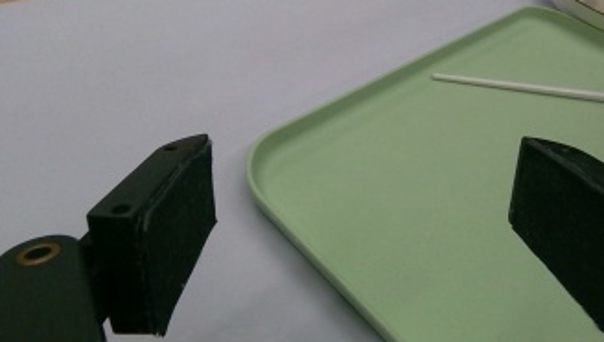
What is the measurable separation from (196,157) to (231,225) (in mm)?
113

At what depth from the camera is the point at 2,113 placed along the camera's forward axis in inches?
9.19

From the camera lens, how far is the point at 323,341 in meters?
0.164

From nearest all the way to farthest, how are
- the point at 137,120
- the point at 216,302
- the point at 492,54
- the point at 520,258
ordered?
the point at 216,302
the point at 520,258
the point at 137,120
the point at 492,54

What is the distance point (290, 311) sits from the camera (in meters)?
0.171

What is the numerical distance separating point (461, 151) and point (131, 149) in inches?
7.62

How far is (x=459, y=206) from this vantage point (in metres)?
0.215

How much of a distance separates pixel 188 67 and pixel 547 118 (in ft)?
0.846

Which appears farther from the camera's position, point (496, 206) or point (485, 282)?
point (496, 206)

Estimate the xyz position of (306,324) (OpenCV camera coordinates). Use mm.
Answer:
(2, 63, 168)

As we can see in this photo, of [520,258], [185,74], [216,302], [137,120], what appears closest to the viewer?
[216,302]

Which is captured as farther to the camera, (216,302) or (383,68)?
(383,68)

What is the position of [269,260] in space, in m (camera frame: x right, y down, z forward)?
(-0.014, 0.041, 0.186)

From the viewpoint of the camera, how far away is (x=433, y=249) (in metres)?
0.196

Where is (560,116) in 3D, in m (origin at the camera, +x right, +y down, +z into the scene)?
(0.190, -0.040, 0.281)

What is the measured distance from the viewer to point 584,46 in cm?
35.5

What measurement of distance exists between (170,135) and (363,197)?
11.6cm

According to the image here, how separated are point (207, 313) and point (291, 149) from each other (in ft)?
0.325

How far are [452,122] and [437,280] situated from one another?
12.1 cm

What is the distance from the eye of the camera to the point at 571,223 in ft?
0.262

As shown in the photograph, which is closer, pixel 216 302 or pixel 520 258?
pixel 216 302

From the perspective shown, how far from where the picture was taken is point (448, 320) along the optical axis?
17.3 cm

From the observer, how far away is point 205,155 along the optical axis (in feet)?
0.307
